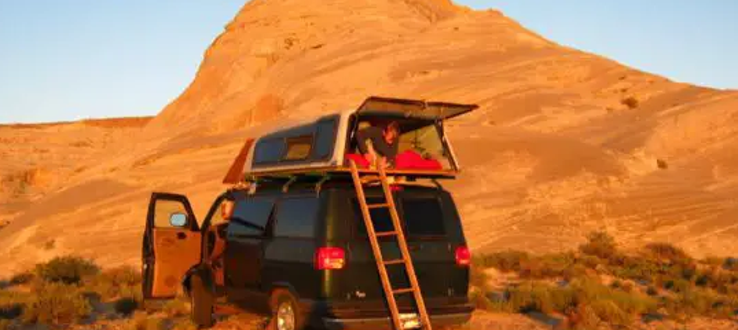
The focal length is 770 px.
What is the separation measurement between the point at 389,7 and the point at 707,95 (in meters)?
24.3

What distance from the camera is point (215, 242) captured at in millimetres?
10649

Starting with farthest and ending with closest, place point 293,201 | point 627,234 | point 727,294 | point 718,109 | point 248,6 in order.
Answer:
point 248,6
point 718,109
point 627,234
point 727,294
point 293,201

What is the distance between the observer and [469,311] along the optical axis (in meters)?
8.86

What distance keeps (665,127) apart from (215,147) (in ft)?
56.6

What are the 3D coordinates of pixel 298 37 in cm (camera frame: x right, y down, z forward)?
(-437, -793, 4819)

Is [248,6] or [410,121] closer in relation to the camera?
[410,121]

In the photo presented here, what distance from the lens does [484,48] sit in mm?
40912

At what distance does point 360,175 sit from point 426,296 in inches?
61.3

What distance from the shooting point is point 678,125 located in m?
29.0

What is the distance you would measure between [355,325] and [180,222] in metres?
3.35

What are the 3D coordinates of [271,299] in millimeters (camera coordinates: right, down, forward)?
(-1124, 1544, 8850)

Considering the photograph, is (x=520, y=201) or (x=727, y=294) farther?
(x=520, y=201)

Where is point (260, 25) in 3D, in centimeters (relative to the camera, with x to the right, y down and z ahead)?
(-704, -905, 5017)

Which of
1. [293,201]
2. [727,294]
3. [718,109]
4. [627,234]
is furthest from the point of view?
[718,109]

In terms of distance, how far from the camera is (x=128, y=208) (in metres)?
25.9

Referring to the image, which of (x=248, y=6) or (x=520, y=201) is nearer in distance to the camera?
(x=520, y=201)

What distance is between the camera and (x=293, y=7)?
166 feet

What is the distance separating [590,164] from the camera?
25508 mm

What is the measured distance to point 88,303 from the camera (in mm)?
12585

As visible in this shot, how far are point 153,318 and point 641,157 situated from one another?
1949 cm

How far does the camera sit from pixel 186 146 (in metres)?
31.4

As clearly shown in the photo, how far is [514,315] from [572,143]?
52.3 feet
